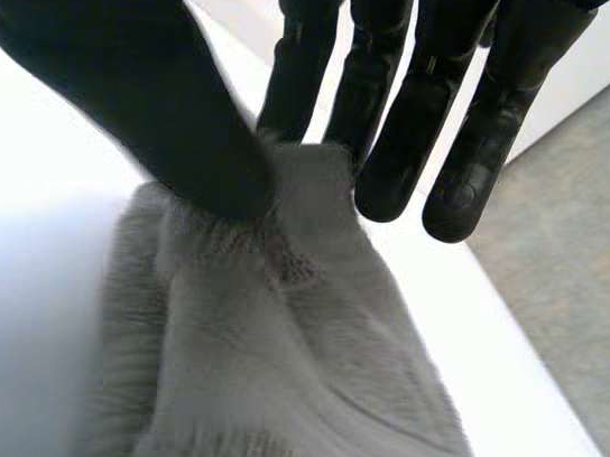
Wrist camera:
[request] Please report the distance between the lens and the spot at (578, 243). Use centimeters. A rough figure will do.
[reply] 66 centimeters
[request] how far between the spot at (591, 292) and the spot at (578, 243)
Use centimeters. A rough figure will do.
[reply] 8 centimeters
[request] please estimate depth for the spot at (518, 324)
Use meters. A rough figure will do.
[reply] 0.67 meters
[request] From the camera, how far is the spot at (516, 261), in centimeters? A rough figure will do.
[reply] 72 centimeters
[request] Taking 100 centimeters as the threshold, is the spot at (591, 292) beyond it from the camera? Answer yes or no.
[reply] no
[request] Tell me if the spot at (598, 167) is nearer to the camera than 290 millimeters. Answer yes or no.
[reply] no
